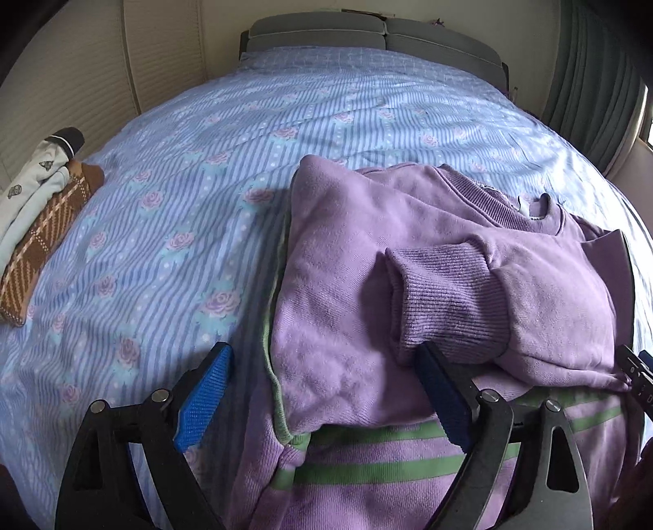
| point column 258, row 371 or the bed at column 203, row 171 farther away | The bed at column 203, row 171. |
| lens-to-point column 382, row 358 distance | 101 mm. |
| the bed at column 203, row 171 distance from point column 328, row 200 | 135 mm. |
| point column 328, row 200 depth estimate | 134 mm. |
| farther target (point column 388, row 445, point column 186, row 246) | Point column 186, row 246. |
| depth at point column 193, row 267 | 144 mm. |
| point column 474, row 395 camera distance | 67 mm. |
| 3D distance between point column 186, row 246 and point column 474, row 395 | 180 mm. |
